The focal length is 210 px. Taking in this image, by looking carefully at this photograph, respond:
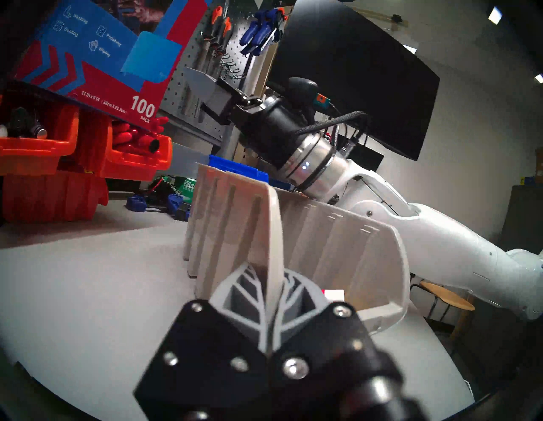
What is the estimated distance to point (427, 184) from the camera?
2.053 metres

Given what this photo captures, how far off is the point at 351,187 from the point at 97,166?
311mm

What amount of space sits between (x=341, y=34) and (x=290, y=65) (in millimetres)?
197

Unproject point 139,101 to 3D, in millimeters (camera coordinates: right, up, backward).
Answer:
(-155, 130, -216)

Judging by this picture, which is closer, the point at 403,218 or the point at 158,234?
the point at 403,218

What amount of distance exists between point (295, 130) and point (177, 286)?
0.211m

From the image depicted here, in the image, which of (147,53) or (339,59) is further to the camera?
(339,59)

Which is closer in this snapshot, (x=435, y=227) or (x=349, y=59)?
(x=435, y=227)

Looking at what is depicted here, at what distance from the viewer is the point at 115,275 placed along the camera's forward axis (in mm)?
184

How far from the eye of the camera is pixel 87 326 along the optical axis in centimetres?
11.5

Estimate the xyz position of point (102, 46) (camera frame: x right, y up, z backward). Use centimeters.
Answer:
(-15.9, 15.6, -14.3)

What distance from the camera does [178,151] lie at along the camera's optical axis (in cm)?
50.5

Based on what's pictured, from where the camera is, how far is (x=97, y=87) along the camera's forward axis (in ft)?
0.530

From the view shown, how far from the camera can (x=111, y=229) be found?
0.279m

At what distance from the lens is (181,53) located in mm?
237

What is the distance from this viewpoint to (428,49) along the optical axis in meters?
1.743

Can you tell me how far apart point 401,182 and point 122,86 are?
2.525 m

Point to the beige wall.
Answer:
[338, 241]
